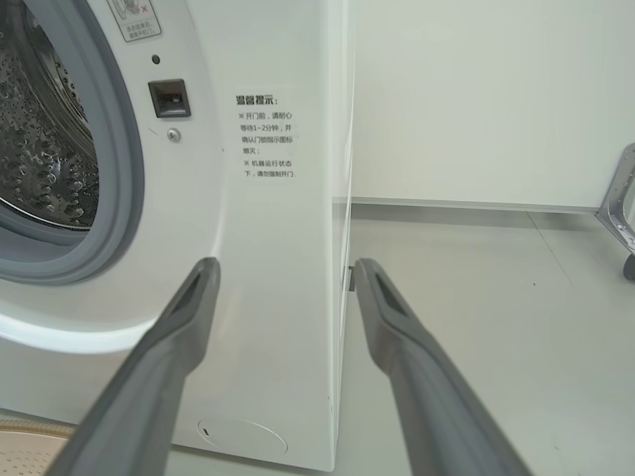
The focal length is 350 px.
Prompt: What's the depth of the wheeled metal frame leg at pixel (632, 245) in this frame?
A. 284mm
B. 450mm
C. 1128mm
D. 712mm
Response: D.

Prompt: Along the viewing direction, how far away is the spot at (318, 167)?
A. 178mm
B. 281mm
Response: A.

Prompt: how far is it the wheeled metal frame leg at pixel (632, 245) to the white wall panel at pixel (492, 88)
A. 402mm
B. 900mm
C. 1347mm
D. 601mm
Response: A.

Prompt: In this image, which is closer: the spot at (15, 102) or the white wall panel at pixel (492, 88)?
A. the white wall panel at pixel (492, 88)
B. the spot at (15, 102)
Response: B.

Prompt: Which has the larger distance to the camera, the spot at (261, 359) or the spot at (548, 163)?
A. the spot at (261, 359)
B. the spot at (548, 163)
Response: B.

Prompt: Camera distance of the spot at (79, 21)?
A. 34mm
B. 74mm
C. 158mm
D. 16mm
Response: C.

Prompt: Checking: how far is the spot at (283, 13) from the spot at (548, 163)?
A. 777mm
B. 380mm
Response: A.

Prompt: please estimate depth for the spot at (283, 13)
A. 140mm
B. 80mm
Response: A.

